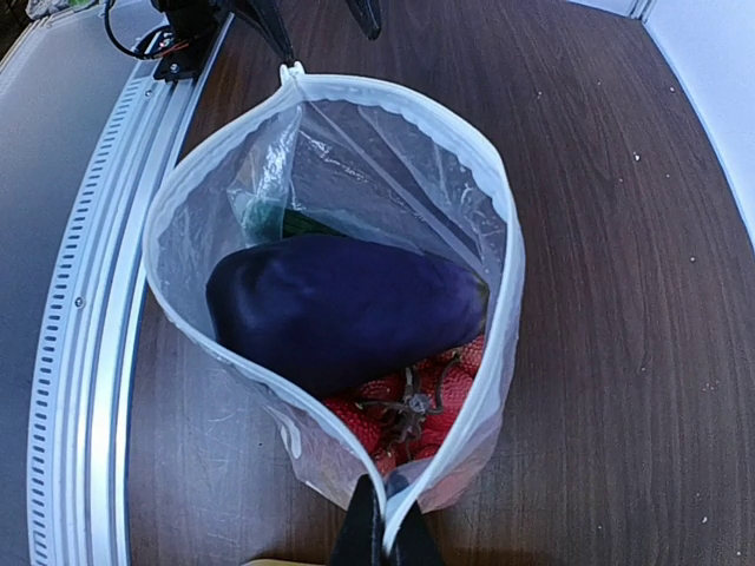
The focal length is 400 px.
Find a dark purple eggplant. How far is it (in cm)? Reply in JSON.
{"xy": [332, 311], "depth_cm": 15.1}
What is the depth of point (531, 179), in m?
0.378
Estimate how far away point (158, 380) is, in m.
0.297
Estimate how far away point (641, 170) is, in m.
0.393
